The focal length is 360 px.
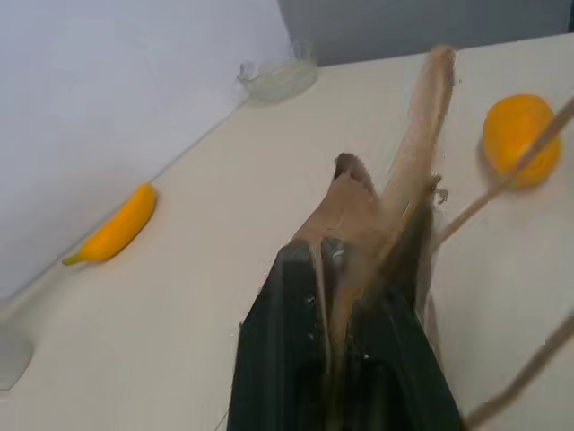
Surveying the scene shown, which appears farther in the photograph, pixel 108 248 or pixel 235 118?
pixel 235 118

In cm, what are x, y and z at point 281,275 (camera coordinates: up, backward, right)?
(-1.2, -7.2, -0.1)

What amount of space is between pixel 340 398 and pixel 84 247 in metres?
0.529

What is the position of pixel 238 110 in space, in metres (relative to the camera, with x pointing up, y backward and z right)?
(0.226, -0.774, -0.106)

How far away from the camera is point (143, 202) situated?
54.5 cm

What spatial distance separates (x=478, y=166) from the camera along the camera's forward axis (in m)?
0.343

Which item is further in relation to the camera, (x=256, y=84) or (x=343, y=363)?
(x=256, y=84)

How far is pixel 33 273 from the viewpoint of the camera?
55.3 centimetres

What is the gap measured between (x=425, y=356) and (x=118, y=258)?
0.504 m

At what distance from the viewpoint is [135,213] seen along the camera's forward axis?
20.73 inches

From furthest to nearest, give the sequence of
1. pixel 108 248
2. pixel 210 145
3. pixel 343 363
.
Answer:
1. pixel 210 145
2. pixel 108 248
3. pixel 343 363

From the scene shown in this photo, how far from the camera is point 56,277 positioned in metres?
0.518

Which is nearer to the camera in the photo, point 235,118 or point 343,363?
point 343,363

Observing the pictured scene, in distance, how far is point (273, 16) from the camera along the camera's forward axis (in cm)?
84.9

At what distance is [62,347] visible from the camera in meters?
0.396

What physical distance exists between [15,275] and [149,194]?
236 millimetres

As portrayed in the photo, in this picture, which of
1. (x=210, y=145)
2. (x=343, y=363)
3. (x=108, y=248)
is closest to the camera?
(x=343, y=363)

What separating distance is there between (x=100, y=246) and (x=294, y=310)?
504 mm

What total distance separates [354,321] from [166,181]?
61.6 cm

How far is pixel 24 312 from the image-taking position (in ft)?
1.576

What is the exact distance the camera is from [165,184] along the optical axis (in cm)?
62.3

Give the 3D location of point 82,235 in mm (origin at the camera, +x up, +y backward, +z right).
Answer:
(-35, -604, -347)

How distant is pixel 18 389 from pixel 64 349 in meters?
0.053
